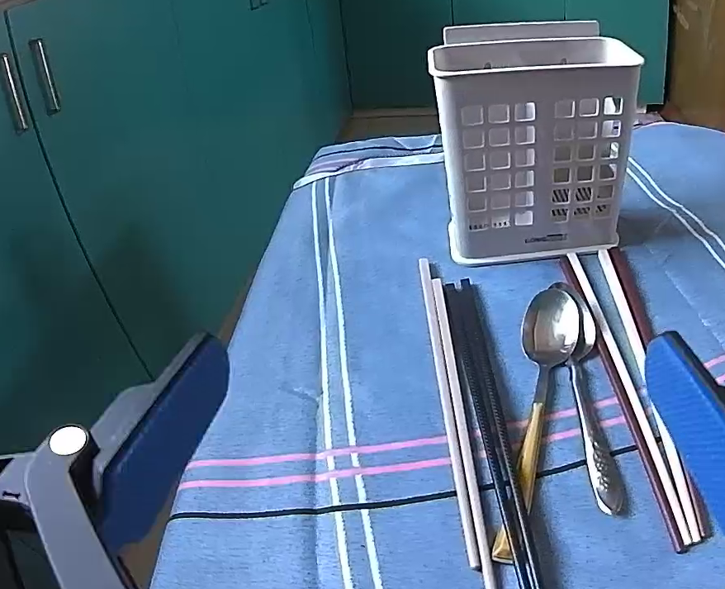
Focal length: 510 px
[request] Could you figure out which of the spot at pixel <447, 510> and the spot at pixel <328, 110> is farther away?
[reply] spot at pixel <328, 110>
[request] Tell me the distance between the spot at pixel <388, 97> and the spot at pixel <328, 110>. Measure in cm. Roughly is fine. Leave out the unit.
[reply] 36
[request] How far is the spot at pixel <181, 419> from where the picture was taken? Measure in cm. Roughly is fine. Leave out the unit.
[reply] 9
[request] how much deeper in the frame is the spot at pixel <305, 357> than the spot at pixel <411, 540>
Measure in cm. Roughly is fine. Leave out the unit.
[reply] 11
